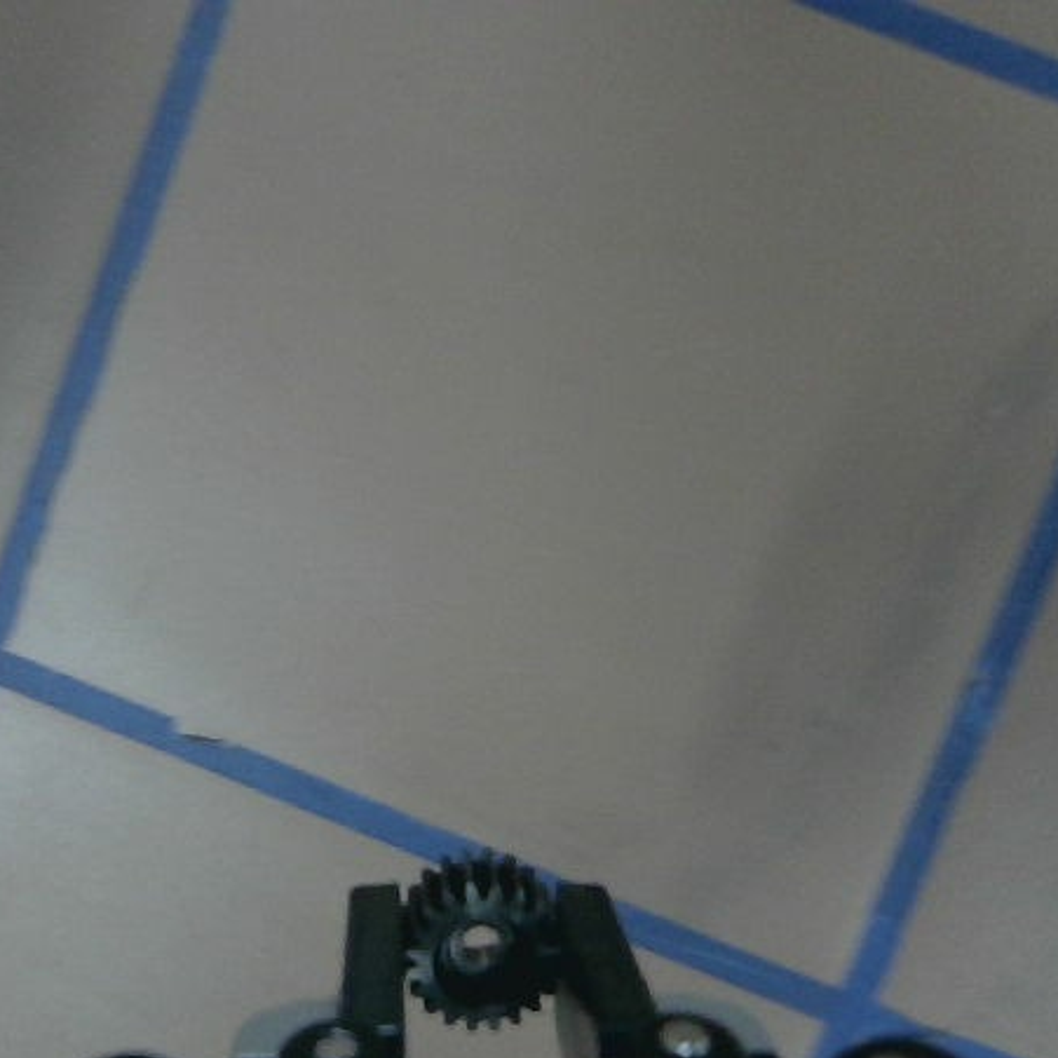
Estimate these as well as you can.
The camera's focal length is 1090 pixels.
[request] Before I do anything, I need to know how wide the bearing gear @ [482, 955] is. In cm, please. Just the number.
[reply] 1.9
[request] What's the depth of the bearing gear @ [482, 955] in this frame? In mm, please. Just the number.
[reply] 144
